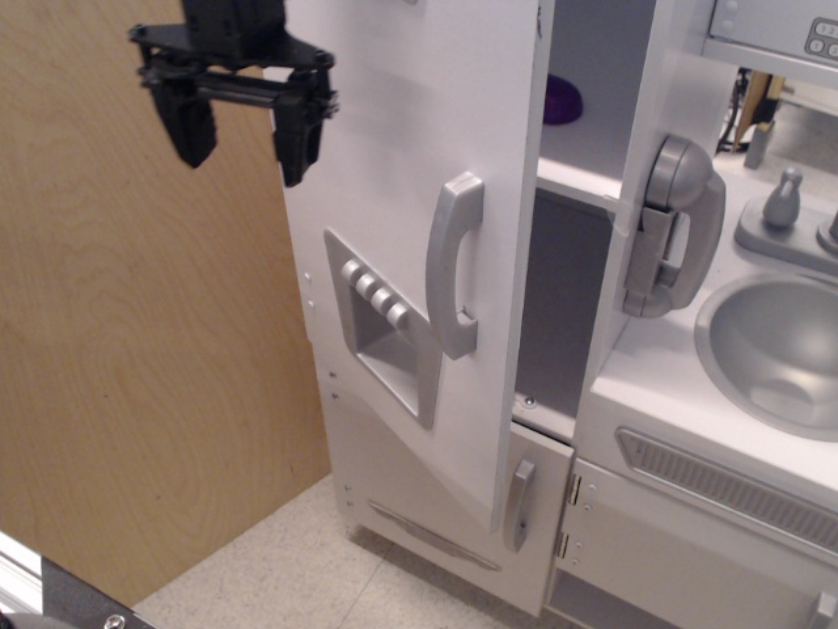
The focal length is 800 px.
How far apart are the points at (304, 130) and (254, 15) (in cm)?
5.4
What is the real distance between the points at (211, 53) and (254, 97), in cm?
2.8
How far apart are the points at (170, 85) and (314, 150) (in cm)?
7.5
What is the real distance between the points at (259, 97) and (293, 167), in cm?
3.6
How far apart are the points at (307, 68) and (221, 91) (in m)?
0.052
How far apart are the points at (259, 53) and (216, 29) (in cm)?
2.2
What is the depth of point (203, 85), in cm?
38.2
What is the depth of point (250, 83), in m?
0.378
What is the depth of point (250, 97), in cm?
37.8
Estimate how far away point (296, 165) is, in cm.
38.7
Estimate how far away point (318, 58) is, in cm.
35.8
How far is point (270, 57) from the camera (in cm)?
35.9
